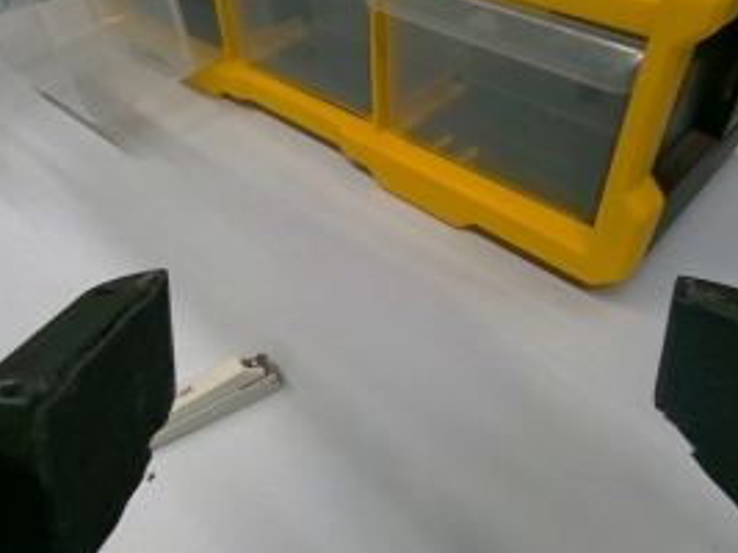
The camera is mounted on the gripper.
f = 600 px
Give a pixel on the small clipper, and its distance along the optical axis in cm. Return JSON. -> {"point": [219, 396], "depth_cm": 21.9}
